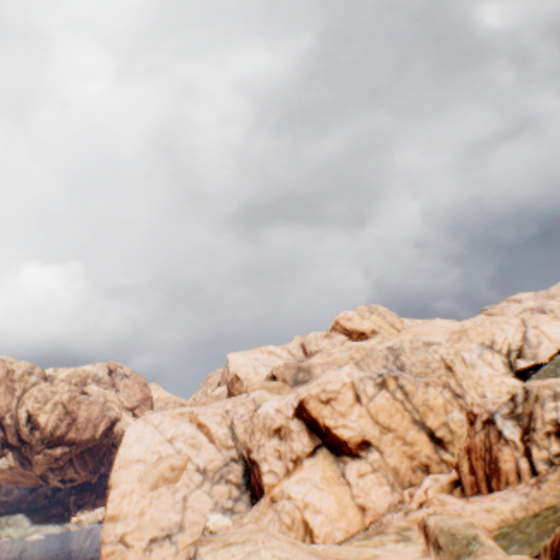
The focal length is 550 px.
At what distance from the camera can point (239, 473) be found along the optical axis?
72.1 m

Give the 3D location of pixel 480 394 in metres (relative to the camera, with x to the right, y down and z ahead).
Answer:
(23.70, 13.45, 71.53)

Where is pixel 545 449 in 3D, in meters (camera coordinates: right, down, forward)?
(18.27, 11.59, 42.35)

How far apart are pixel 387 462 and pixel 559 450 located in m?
23.9

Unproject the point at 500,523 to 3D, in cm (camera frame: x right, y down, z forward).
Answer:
(1306, 1448, 3690)

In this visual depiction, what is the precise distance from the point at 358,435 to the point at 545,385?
78.4 feet

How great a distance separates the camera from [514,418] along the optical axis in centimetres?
4699

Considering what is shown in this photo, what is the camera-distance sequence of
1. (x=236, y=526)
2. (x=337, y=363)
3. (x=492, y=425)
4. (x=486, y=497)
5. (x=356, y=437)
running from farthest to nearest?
(x=337, y=363)
(x=356, y=437)
(x=492, y=425)
(x=486, y=497)
(x=236, y=526)

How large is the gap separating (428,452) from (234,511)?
24.1m

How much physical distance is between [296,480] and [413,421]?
14486 millimetres

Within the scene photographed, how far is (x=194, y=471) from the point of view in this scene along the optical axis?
72.6 m

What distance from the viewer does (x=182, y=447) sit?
74.5m

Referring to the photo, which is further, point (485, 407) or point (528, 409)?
point (485, 407)

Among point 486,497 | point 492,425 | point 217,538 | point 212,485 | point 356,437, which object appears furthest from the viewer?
point 212,485

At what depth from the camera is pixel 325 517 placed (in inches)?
2281

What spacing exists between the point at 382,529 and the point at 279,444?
3065cm

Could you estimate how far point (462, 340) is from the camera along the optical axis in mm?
81887

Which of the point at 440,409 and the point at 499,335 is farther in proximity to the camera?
the point at 499,335

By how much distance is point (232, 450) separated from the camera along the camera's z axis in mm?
73255

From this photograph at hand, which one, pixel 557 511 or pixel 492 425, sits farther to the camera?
pixel 492 425

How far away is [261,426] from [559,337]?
4359cm

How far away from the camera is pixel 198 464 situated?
7299cm

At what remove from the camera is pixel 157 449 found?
73981mm
